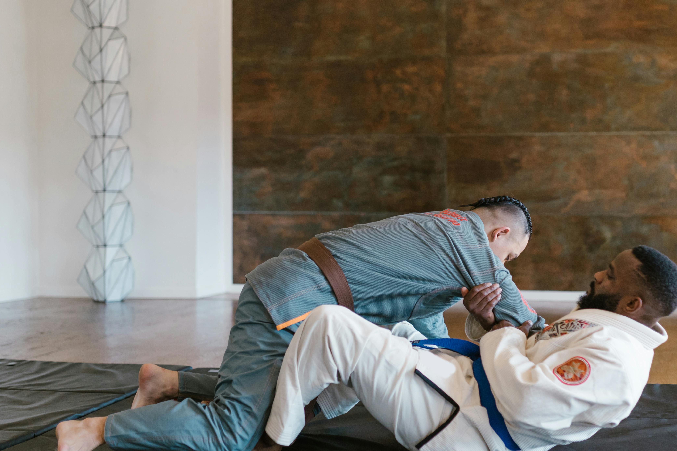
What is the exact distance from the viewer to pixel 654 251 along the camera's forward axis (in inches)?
76.0

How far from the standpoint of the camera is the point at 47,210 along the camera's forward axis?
6999mm

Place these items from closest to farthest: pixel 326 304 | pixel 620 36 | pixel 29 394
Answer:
pixel 326 304
pixel 29 394
pixel 620 36

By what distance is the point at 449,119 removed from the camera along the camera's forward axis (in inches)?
258

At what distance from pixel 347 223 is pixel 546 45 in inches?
89.9

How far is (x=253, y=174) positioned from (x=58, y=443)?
5.13 meters

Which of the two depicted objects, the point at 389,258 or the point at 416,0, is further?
the point at 416,0

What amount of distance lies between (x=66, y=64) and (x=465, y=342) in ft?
19.2

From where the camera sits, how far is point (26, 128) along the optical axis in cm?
686

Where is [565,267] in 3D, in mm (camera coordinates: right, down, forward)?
(1905, 354, 6342)

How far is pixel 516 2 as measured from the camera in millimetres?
6363

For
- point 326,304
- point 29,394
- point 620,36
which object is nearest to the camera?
point 326,304

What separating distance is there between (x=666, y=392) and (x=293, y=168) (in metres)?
4.49

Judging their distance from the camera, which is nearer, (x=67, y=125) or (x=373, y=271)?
(x=373, y=271)

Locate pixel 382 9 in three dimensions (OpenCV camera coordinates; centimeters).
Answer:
(38, -189, 664)

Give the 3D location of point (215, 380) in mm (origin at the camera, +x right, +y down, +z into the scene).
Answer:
(-392, 497, 2480)

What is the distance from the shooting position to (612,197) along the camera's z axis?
20.4 ft

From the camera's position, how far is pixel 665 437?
233cm

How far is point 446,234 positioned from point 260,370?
0.66m

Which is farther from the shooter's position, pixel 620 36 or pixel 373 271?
pixel 620 36

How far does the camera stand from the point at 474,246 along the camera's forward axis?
228cm

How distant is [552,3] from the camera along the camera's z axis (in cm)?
628

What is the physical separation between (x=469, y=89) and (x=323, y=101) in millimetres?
1301
